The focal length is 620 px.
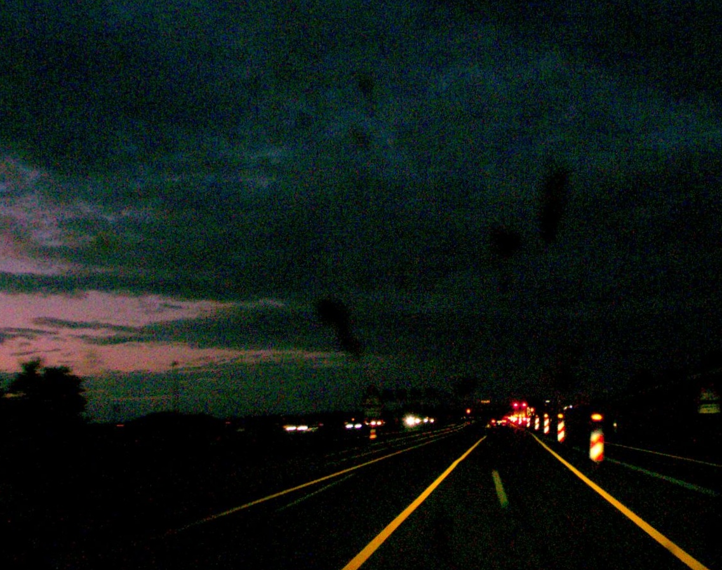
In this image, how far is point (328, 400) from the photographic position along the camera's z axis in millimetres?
27817

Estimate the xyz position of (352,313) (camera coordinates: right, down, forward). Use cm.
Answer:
(-32, 126, 2842)

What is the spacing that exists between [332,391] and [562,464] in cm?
1317

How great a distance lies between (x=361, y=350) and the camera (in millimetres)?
28291

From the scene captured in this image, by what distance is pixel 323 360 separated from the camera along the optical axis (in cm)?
2797

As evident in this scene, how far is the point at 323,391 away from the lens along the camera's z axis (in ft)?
91.3

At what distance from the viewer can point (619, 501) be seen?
920 cm

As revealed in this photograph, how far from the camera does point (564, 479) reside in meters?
12.9

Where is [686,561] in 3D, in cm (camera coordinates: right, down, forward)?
(324, 269, 536)

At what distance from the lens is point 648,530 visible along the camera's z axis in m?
6.80

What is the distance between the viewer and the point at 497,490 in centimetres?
1129

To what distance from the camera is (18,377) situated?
6426 cm

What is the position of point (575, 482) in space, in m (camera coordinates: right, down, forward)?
(4.58, 4.10, 12.32)

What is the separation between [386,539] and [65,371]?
62.9 metres
